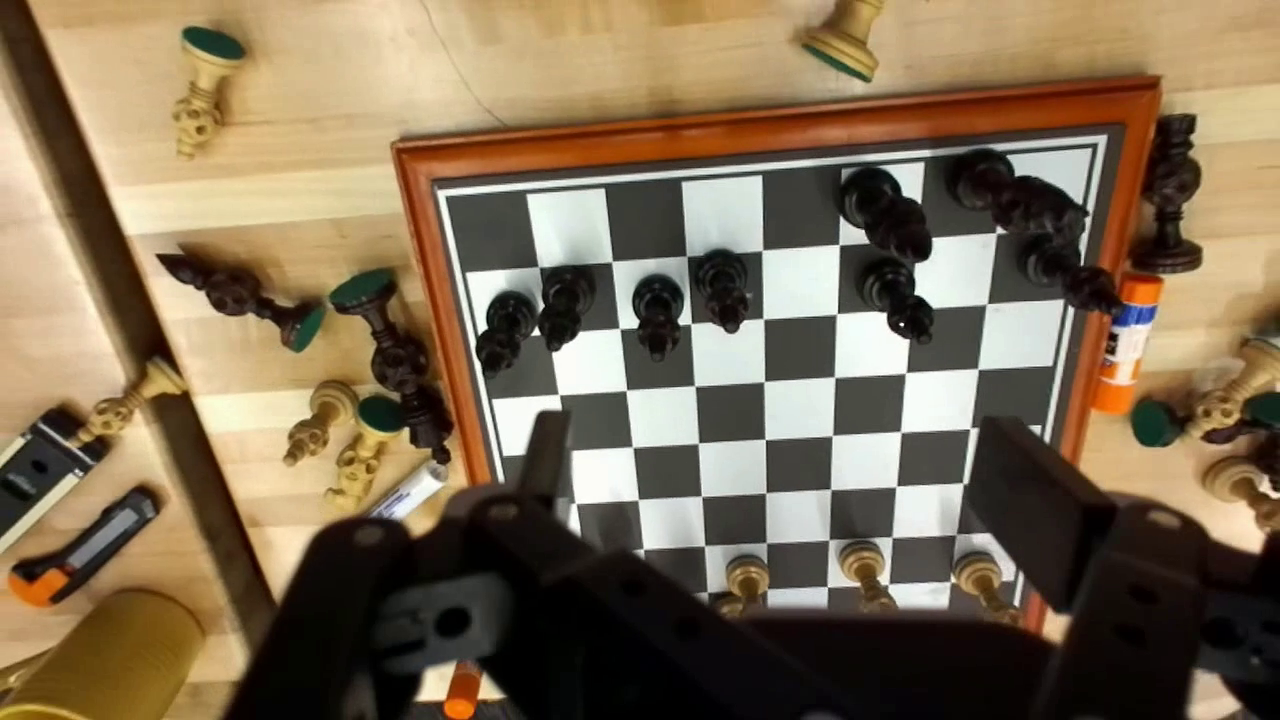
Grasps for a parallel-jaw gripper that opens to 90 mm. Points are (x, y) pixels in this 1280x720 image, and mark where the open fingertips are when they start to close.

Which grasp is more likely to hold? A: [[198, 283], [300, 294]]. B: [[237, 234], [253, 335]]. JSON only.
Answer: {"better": "B", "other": "too_narrow"}

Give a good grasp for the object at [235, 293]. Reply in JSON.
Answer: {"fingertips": [[234, 328], [265, 247]]}

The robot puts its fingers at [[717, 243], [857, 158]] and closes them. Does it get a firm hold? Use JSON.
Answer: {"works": false, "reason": "misses"}

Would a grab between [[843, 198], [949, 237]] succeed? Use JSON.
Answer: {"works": true}

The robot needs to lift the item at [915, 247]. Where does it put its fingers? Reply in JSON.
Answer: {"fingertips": [[843, 212], [946, 233]]}

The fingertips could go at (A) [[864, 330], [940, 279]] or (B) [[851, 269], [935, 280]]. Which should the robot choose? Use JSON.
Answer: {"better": "A", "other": "slips"}

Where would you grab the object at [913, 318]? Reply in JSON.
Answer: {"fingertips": [[847, 303], [960, 312]]}

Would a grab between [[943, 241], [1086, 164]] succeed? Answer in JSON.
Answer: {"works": true}

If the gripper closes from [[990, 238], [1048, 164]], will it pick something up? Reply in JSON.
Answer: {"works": true}

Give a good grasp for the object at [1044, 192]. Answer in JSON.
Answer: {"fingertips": [[977, 237], [1038, 150]]}

